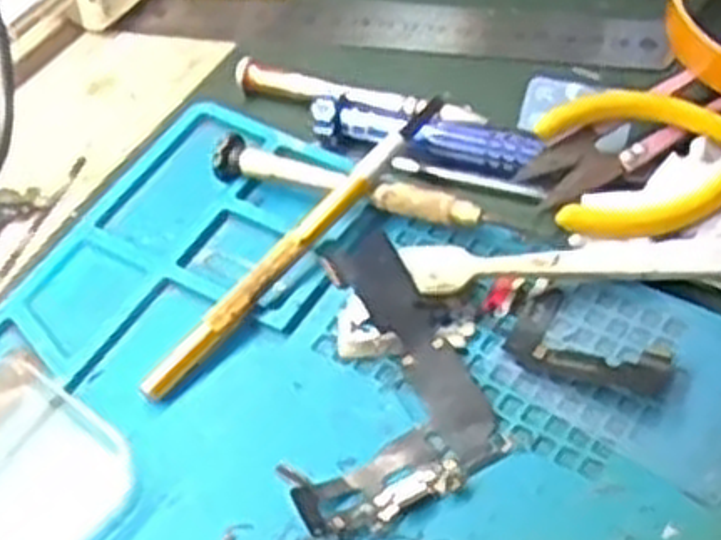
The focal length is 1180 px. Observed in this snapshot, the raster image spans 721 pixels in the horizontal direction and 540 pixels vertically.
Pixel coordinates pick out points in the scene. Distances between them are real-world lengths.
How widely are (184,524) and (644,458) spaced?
5.32 inches

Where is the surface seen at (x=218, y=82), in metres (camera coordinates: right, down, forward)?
(-0.049, -0.067, 0.453)

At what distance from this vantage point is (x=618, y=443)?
0.338 metres

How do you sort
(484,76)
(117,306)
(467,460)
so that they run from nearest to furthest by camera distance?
(467,460) → (117,306) → (484,76)

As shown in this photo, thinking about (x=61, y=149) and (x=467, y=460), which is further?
(x=61, y=149)

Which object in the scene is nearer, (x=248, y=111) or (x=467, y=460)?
(x=467, y=460)

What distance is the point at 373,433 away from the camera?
358 millimetres

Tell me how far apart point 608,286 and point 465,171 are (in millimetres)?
70

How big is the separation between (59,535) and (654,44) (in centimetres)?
26.7

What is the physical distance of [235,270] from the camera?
40.7 centimetres

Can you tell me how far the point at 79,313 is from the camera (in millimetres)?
402

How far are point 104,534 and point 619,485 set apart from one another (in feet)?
0.491

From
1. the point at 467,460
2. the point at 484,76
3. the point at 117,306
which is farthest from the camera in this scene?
the point at 484,76

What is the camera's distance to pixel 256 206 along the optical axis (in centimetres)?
41.7

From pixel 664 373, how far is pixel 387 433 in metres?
0.086

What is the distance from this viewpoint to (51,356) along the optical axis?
15.48 inches

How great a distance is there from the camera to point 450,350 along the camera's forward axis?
36.7cm

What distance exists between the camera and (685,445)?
334 mm

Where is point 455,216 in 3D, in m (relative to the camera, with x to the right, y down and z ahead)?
(0.032, -0.017, 0.389)

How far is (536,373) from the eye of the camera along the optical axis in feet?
1.172

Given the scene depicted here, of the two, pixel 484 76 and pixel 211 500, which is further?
pixel 484 76

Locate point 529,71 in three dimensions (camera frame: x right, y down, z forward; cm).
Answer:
(6.4, -7.4, 44.1)

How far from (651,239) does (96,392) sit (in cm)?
18.1
